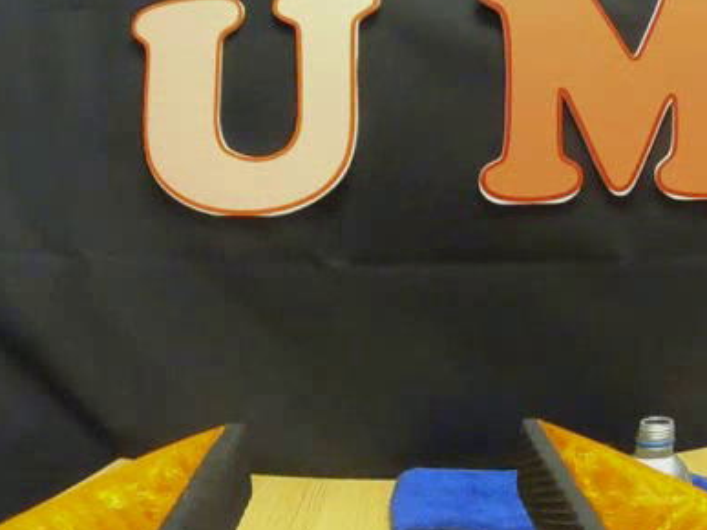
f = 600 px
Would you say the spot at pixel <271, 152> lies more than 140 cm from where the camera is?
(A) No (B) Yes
A
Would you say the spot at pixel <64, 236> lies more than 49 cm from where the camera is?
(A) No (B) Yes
B
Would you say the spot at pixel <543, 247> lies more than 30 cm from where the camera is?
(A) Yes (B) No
A
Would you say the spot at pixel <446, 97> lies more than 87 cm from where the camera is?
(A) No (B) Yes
A
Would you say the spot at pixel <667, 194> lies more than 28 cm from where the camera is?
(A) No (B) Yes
B
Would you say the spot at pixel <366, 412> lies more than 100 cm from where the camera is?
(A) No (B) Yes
A
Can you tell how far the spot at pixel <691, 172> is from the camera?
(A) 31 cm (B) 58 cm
B
